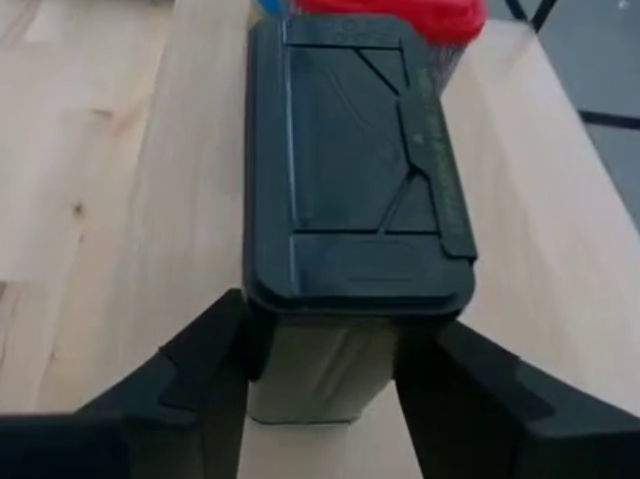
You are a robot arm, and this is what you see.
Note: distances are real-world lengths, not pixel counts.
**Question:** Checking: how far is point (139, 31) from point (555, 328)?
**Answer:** 16.8 inches

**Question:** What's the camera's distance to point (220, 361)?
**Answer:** 2.8 inches

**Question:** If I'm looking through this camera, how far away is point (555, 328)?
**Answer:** 6.9 inches

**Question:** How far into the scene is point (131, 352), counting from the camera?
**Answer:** 5.4 inches

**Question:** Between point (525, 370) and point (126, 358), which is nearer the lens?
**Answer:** point (525, 370)

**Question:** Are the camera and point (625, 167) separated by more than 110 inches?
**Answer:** no

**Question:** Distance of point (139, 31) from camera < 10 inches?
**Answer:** no

